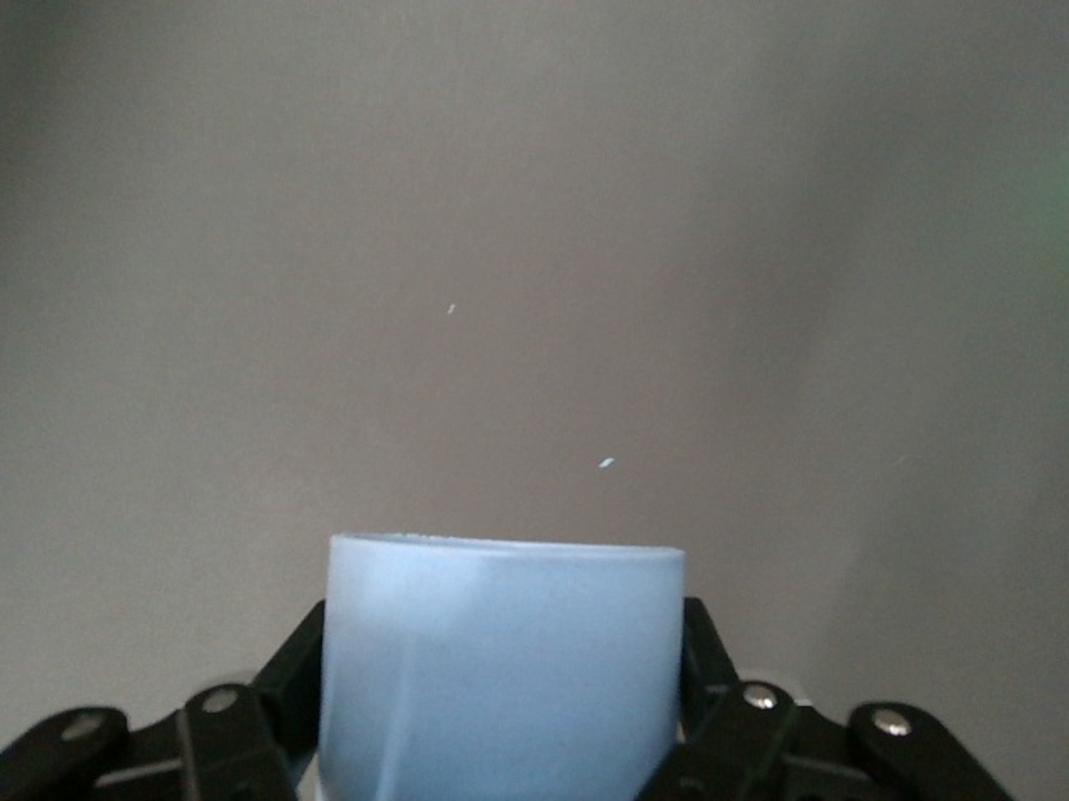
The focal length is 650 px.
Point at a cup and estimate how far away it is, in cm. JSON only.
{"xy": [495, 671], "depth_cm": 10.4}
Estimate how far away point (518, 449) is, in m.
0.46
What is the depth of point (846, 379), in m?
0.47
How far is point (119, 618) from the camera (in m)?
0.46
